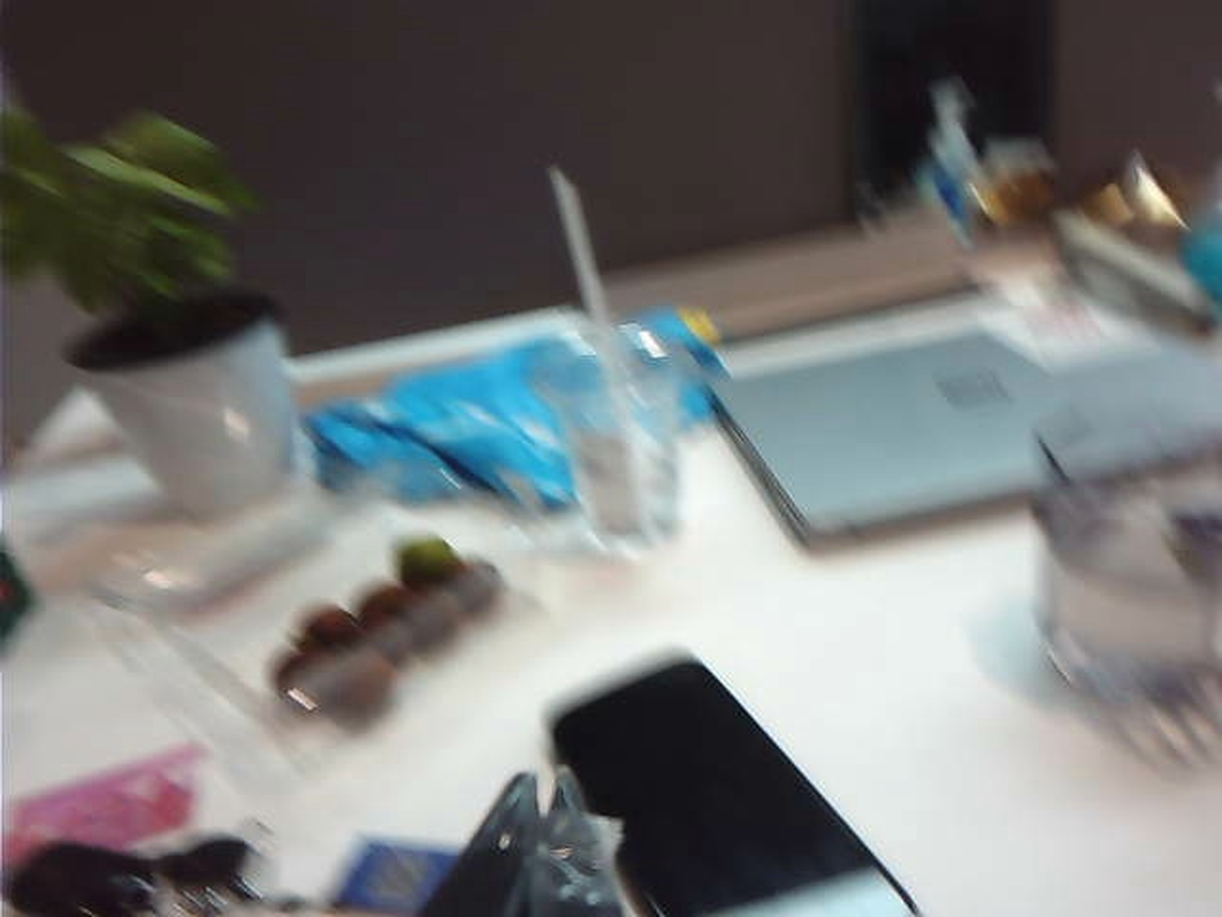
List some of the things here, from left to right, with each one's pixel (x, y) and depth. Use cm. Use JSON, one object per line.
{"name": "pink wrapper", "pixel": [123, 807], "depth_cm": 38.9}
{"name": "potted green plant", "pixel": [189, 367], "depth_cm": 54.4}
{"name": "black sunglasses", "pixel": [212, 875], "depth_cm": 34.4}
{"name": "brown round candy", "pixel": [327, 627], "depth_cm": 44.5}
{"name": "brown round candy", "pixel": [356, 682], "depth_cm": 39.9}
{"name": "brown round candy", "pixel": [384, 602], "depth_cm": 45.2}
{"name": "brown round candy", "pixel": [394, 640], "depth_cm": 40.9}
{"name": "blue card", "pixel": [400, 877], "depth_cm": 33.7}
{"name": "brown round candy", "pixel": [434, 621], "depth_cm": 42.8}
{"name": "blue plastic bag", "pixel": [440, 432], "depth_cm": 60.2}
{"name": "brown round candy", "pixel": [478, 585], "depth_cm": 45.9}
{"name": "clear glass cup", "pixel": [619, 423], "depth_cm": 46.9}
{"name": "black smartphone", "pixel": [716, 820], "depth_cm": 33.5}
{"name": "silver laptop", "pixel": [854, 444], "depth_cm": 55.2}
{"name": "clear plastic bottle", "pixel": [951, 170], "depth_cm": 85.9}
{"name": "gold foil object", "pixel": [1016, 184], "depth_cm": 88.2}
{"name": "clear glass cup", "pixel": [1129, 503], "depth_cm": 32.7}
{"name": "gold foil object", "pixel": [1142, 195], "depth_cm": 77.0}

